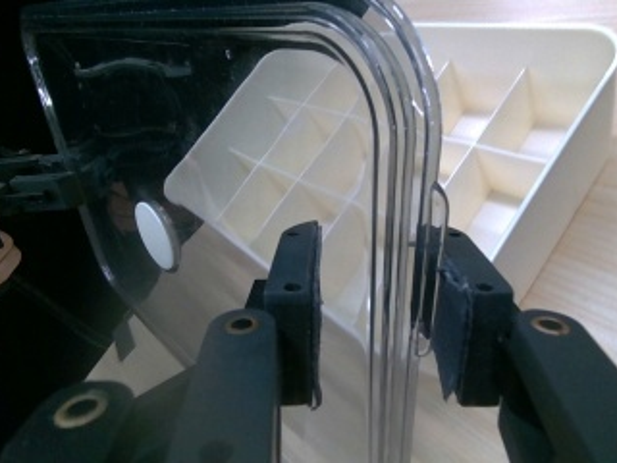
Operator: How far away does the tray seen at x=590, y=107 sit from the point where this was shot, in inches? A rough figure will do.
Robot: 7 in
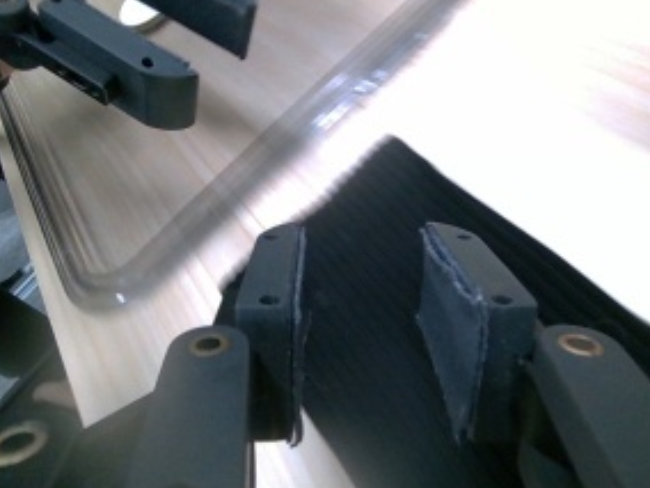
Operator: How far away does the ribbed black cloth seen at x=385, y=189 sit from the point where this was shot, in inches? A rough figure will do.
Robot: 6 in
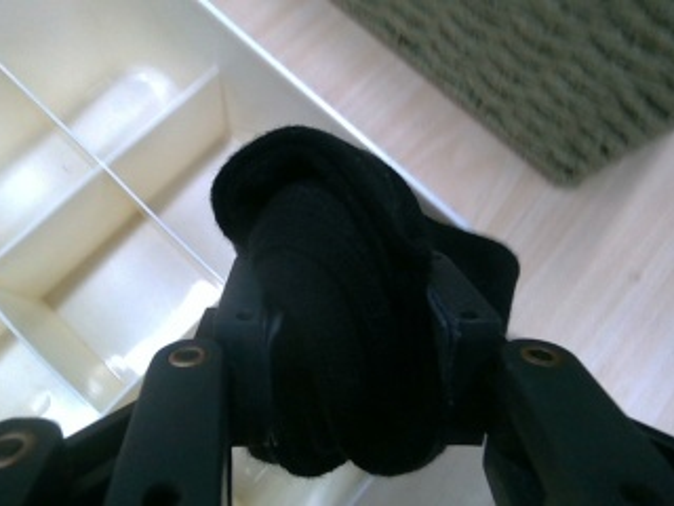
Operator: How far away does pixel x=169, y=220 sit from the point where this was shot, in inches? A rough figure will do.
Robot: 8 in
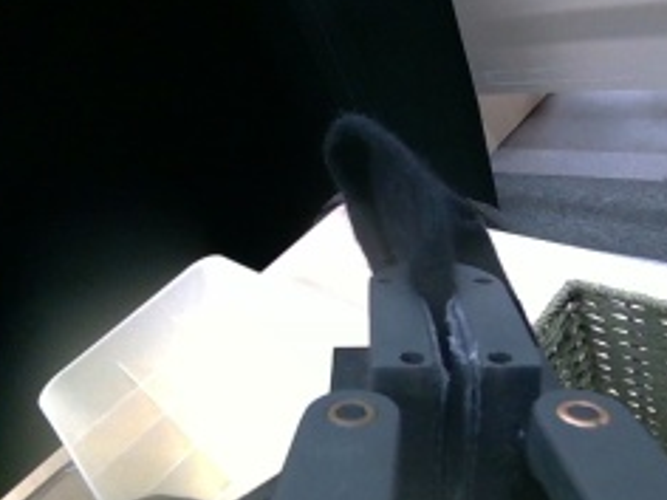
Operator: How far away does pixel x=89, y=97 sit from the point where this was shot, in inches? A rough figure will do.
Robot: 51 in
